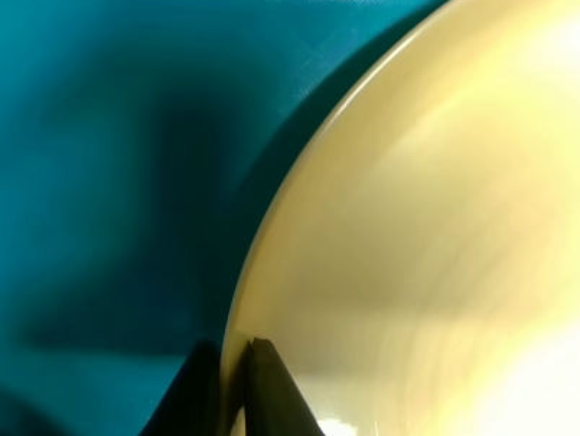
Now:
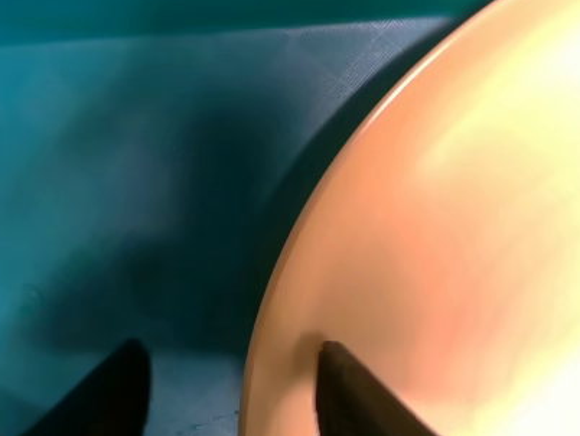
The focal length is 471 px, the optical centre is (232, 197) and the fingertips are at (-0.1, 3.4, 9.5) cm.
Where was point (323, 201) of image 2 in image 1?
[297, 184]
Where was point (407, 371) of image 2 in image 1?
[374, 356]
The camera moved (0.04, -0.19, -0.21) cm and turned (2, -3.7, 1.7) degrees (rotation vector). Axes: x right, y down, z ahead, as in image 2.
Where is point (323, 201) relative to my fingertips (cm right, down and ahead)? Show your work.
In image 1: (297, 184)
Lens distortion: small
Without the rotation = (297, 184) rotated by (-2, 3.7, -1.7) degrees = (328, 198)
Shift in x = 328 - 323 = 5 px, too small to triangulate
Depth: about 9.2 cm
Right of the camera = (x - centre x) * depth / focal length = (323 - 232) * 9.2 / 471 = 1.8 cm
Down from the camera = (y - centre y) * depth / focal length = (201 - 197) * 9.2 / 471 = 0.1 cm
From the fingertips = (right, down, depth) - fingertips = (1.8, 0.1, 9.2) - (-0.1, 3.4, 9.5) = (1.9, -3.3, -0.3) cm
Between the fingers? no
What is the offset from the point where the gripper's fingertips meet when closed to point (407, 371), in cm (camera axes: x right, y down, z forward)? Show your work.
In image 1: (374, 356)
Lens distortion: small
Without the rotation = (374, 356) rotated by (-2, 3.7, -1.7) degrees = (415, 373)
Shift in x = 415 - 407 = 8 px, too small to triangulate
Depth: about 9.8 cm
Right of the camera = (x - centre x) * depth / focal length = (407 - 232) * 9.8 / 471 = 3.6 cm
Down from the camera = (y - centre y) * depth / focal length = (371 - 197) * 9.8 / 471 = 3.6 cm
From the fingertips = (right, down, depth) - fingertips = (3.6, 3.6, 9.8) - (-0.1, 3.4, 9.5) = (3.7, 0.2, 0.3) cm
Between the fingers? maybe
